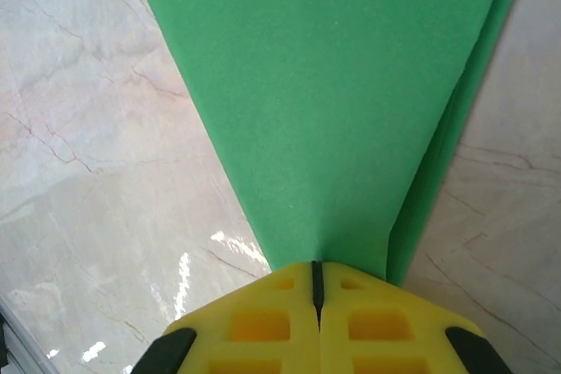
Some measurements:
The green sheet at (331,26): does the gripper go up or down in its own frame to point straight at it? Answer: Up.
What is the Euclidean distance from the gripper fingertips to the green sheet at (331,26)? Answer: 5.9 cm.
